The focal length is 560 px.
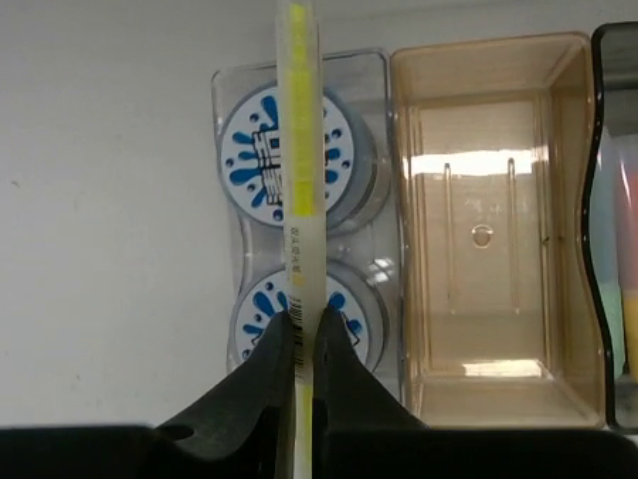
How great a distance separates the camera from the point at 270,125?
23.5 centimetres

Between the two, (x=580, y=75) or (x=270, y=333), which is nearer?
(x=270, y=333)

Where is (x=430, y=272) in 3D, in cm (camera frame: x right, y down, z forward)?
(5.9, 1.8, 29.4)

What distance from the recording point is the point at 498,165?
0.287 metres

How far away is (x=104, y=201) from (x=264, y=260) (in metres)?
0.104

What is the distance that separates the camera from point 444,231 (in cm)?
29.2

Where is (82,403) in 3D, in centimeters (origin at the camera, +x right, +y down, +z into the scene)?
(-14.2, 9.9, 33.7)

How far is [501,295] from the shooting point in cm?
28.7

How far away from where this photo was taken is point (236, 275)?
0.318 m

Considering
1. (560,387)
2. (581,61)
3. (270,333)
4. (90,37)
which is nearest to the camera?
(270,333)

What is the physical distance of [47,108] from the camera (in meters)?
0.341

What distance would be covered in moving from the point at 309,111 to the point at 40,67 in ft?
0.932

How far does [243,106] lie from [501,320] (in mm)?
168

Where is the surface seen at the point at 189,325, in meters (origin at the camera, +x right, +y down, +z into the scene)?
(-0.075, 0.050, 0.323)

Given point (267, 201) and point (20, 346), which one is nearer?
point (267, 201)

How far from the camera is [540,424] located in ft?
0.931

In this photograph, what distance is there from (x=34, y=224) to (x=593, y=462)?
0.364 meters

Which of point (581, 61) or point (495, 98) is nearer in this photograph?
point (581, 61)

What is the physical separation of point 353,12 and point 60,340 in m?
0.257

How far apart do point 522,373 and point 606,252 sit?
0.076 m

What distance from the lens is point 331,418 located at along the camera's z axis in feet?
0.256

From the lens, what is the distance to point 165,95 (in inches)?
12.83

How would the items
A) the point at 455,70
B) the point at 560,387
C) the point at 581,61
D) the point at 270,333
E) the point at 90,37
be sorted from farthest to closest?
the point at 90,37
the point at 560,387
the point at 455,70
the point at 581,61
the point at 270,333
